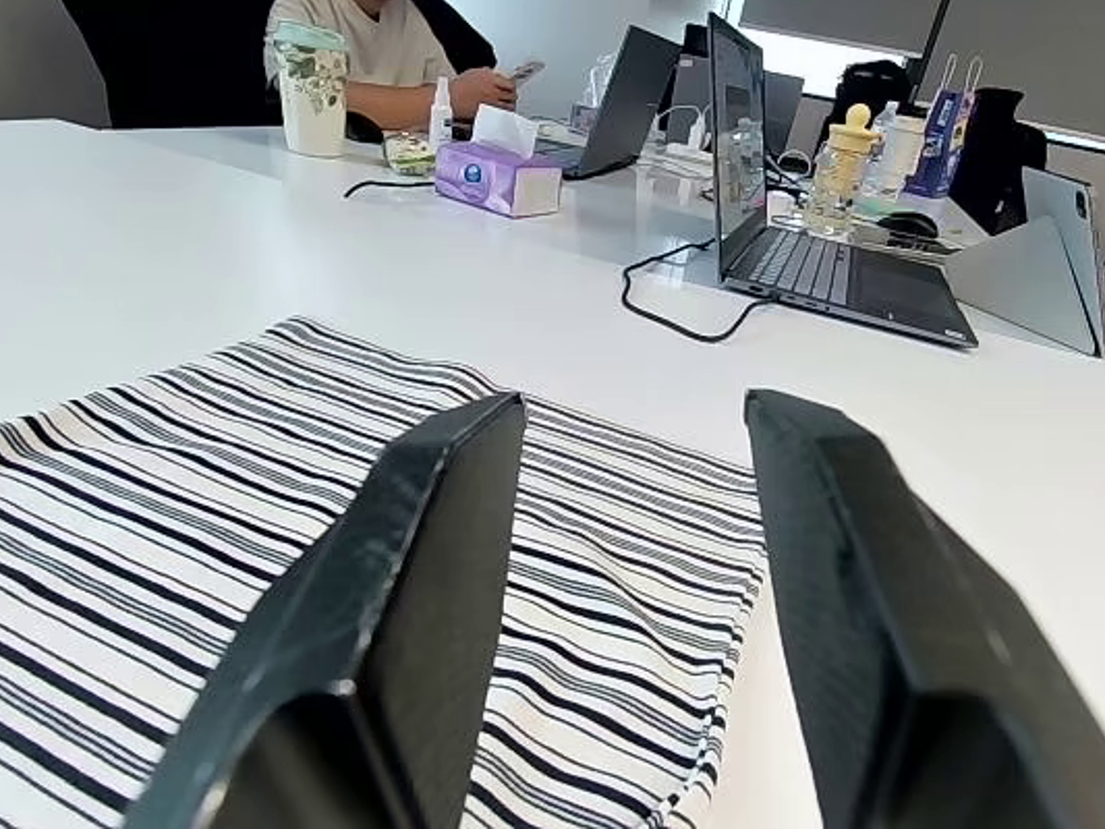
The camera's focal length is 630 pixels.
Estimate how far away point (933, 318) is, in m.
0.66
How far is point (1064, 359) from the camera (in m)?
0.65
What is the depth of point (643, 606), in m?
0.24
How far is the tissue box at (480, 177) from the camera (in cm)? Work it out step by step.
Actual size ≈ 15.3 cm
Opposite edges: (435, 168), (559, 193)
Apparent size = √((559 − 435)² + (193 − 168)²) = 126 px
Depth = focal length × actual size ÷ apparent size = 630 × 15.3 ÷ 126 = 76.5 cm
